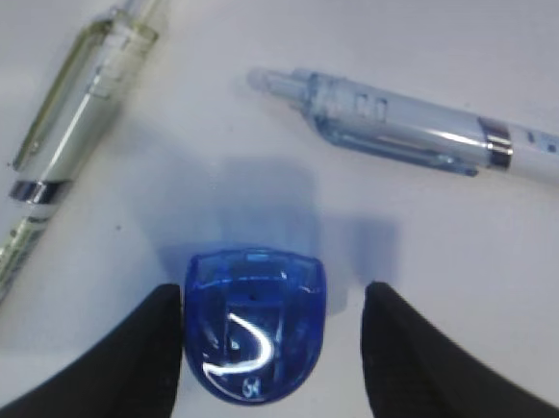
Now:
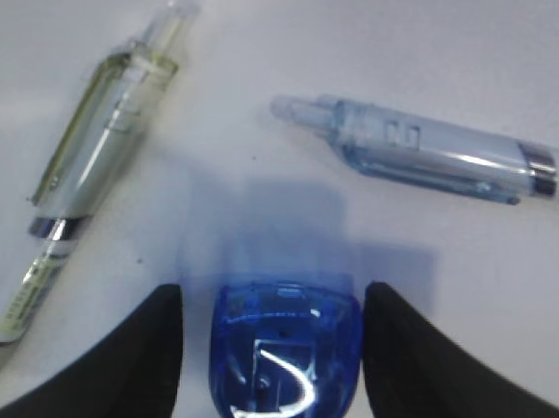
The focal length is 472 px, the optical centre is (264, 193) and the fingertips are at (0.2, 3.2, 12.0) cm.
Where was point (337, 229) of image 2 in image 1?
[306, 199]
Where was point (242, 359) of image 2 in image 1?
[214, 322]
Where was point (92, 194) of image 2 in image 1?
[73, 159]
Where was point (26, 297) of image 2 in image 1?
[6, 260]
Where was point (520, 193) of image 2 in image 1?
[478, 165]
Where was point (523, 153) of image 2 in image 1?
[482, 127]
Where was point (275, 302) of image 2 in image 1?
[244, 267]
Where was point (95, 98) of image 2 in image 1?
[77, 64]
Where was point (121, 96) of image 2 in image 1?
[102, 62]
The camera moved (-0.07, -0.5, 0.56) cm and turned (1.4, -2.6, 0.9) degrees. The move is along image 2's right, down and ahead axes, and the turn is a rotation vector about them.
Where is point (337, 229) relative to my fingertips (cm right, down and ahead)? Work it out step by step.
Same point in image 1: (306, 199)
Lens distortion: small
With the camera's turn undone = (306, 199) rotated by (-1.4, 2.6, -0.9) degrees = (328, 210)
Disparity in y = 210 − 229 = -19 px
Pixels from centre = 210 − 193 = 17 px
Depth = (focal length × move down − pixels from centre × move ahead) / disparity = (472 × (-0.5) − 17 × 0.56) / (-19) = (-236 − 9.52) / (-19) = -245.52 / (-19) = 12.9 cm
Right of the camera = (x − centre x) × depth / focal length = (337 − 264) × 12.9 / 472 = 2.0 cm
Down from the camera = (y − centre y) × depth / focal length = (229 − 193) × 12.9 / 472 = 1.0 cm
Offset = (right, down, depth) − fingertips = (2.0, 1.0, 12.9) − (0.2, 3.2, 12.0) = (1.8, -2.2, 0.9) cm
Is that point where the fingertips would close? no
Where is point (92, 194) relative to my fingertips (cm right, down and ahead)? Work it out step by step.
Same point in image 1: (73, 159)
Lens distortion: small
With the camera's turn undone = (73, 159) rotated by (-1.4, 2.6, -0.9) degrees = (97, 174)
Disparity in y = 174 − 194 = -20 px
Pixels from centre = 174 − 193 = -19 px
Depth = (focal length × move down − pixels from centre × move ahead) / disparity = (472 × (-0.5) − (-19) × 0.56) / (-20) = (-236 − (-10.64)) / (-20) = -225.36 / (-20) = 11.3 cm
Right of the camera = (x − centre x) × depth / focal length = (92 − 264) × 11.3 / 472 = -4.1 cm
Down from the camera = (y − centre y) × depth / focal length = (194 − 193) × 11.3 / 472 = 0.0 cm
Offset = (right, down, depth) − fingertips = (-4.1, 0.0, 11.3) − (0.2, 3.2, 12.0) = (-4.3, -3.2, -0.7) cm
Is that point where the fingertips would close? no
